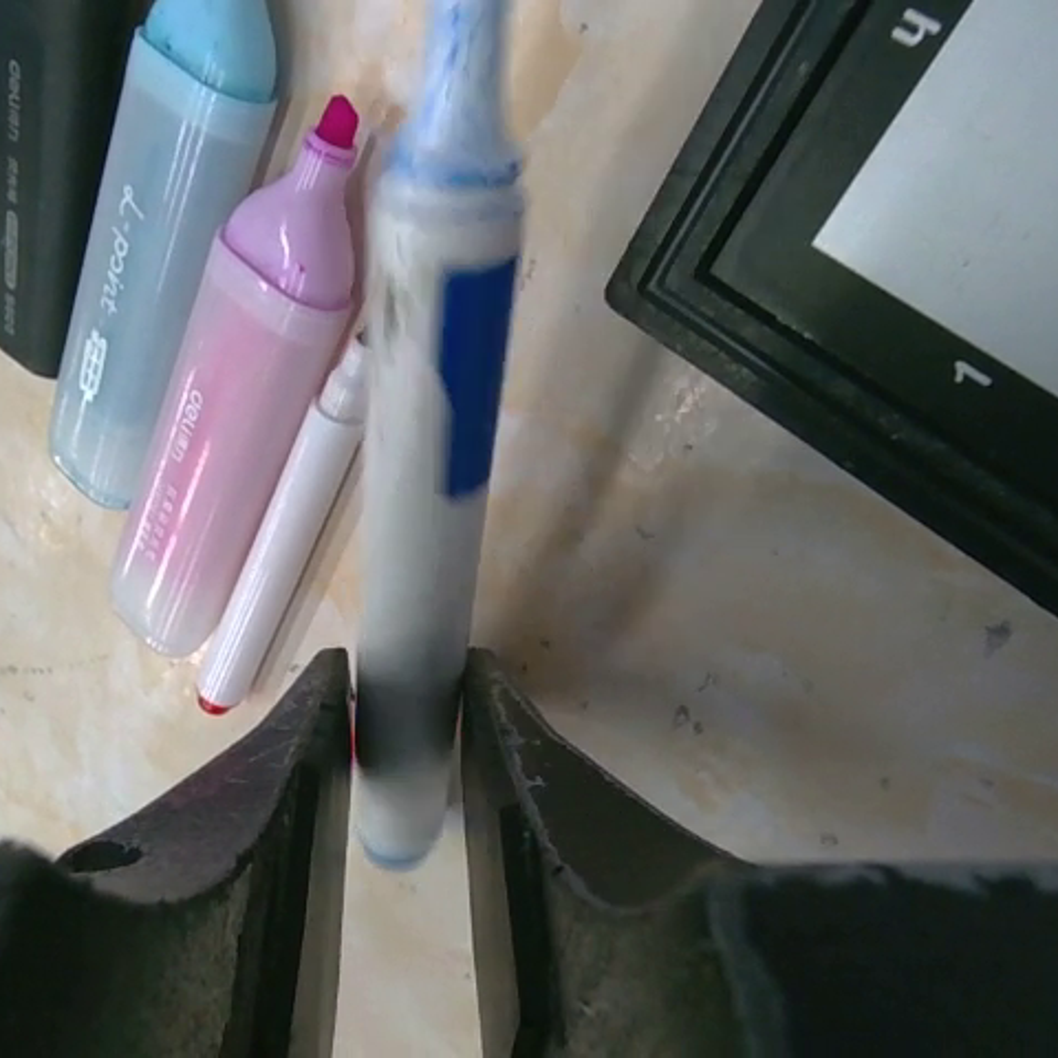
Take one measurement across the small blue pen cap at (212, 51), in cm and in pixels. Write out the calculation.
Physical size ≈ 1.6 cm
Edges: (162, 51), (274, 51)
Size in the image = 274 − 162 = 112 px
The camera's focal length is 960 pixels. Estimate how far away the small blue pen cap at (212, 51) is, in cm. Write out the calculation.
Distance from the camera = focal length × physical size / size in the image = 960 × 1.6 / 112 = 13.7 cm
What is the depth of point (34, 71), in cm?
14.5
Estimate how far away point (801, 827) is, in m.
0.13
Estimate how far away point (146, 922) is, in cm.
4.3
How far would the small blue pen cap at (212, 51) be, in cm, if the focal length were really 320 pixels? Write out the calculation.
Distance from the camera = focal length × physical size / size in the image = 320 × 1.6 / 112 = 4.6 cm
